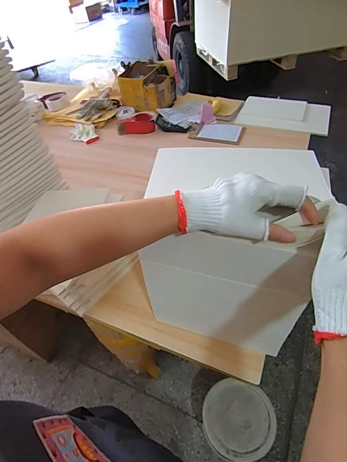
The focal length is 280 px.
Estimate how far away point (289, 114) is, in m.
1.22
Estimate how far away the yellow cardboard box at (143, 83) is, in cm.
135.1
